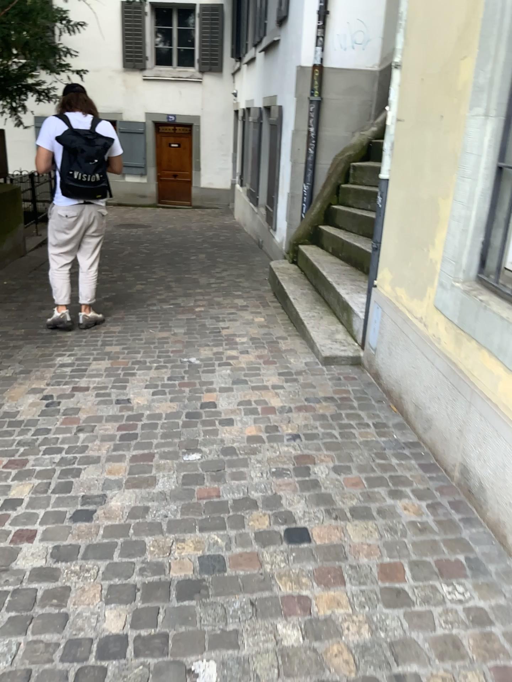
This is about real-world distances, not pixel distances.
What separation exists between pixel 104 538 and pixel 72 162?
2.80 m

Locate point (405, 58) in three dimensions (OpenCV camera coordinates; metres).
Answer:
(0.78, -1.43, 2.96)

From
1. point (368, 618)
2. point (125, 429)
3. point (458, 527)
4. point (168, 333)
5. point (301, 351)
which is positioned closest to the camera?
point (368, 618)

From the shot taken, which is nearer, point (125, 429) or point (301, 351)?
point (125, 429)

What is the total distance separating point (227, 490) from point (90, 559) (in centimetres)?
60

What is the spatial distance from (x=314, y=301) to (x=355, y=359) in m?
1.27

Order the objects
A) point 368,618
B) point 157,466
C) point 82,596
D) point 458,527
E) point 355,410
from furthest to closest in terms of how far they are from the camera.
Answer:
point 355,410 > point 157,466 > point 458,527 > point 82,596 > point 368,618

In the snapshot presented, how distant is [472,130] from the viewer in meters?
2.34

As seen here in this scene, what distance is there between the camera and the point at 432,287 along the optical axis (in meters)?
2.63

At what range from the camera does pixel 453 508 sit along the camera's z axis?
85.5 inches

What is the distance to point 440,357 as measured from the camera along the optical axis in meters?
2.49

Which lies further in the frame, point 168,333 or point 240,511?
point 168,333

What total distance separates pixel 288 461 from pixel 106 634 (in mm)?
1107

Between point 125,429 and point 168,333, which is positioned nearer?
point 125,429

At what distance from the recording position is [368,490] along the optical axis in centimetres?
230

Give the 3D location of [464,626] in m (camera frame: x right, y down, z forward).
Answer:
(0.60, 0.84, 1.64)

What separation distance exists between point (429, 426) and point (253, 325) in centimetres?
212

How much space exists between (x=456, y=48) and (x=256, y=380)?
1.98 metres

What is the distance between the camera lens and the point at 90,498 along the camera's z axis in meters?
2.27

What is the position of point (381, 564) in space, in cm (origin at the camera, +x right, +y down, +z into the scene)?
(42, 76, 187)

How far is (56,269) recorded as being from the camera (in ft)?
14.7

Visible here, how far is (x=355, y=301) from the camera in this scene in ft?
13.6

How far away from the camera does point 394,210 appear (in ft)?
10.3
